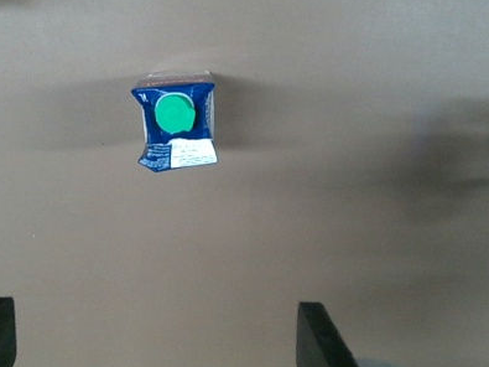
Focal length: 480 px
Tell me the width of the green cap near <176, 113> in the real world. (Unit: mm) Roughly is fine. 33 millimeters
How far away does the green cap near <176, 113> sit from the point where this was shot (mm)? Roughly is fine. 395 millimeters
